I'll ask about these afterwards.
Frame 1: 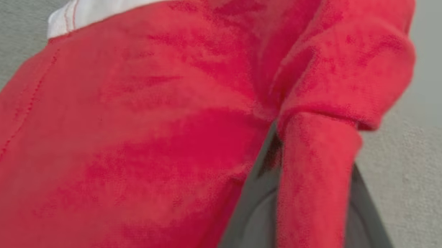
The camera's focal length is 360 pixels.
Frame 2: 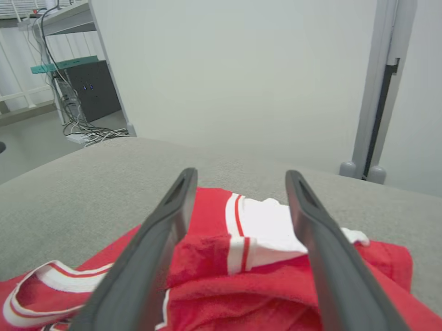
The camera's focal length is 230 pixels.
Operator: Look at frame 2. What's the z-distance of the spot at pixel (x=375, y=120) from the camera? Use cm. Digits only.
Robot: 48.9
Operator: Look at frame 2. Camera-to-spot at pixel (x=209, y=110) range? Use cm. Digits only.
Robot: 76.2
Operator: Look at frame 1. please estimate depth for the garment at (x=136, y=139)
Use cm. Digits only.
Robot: 12.6
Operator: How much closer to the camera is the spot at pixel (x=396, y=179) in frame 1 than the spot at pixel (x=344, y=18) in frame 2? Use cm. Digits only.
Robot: 21.7
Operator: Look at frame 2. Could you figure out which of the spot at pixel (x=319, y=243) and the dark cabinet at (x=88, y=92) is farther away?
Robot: dark cabinet at (x=88, y=92)
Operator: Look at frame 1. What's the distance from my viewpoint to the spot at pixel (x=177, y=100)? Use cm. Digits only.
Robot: 12.7
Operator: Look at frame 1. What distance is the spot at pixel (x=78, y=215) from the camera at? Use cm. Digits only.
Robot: 12.5
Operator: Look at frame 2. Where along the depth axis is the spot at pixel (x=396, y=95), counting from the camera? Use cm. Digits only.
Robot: 43.5
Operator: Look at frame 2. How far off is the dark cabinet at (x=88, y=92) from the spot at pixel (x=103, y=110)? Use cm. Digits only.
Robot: 18.1
